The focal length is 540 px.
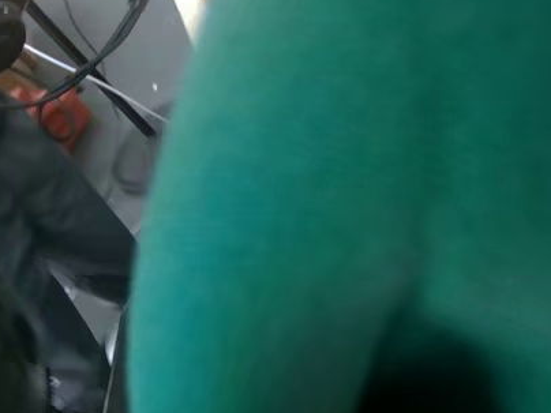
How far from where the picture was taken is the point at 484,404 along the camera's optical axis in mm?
65

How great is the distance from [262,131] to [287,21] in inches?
0.53

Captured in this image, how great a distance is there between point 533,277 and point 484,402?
0.017m

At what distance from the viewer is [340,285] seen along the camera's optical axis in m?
0.058

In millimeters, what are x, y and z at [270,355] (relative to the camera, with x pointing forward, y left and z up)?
(57, 1, -15)

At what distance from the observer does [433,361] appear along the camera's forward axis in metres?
0.065

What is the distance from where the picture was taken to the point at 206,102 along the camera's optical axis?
0.208 feet

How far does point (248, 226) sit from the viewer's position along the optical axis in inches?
2.26

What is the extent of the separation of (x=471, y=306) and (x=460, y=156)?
0.64 inches

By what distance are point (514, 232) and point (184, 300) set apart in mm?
35

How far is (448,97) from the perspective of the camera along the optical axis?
57 millimetres

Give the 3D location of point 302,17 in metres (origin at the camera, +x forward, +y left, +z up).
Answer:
(0.060, -0.003, 0.022)

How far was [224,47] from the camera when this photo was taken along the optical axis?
0.208 ft

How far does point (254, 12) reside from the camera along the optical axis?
0.062 m

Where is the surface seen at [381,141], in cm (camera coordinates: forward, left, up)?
(5.7, -1.1, 0.7)

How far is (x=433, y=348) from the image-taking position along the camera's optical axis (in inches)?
2.54

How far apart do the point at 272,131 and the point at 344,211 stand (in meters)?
0.011

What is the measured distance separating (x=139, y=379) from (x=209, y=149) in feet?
0.089
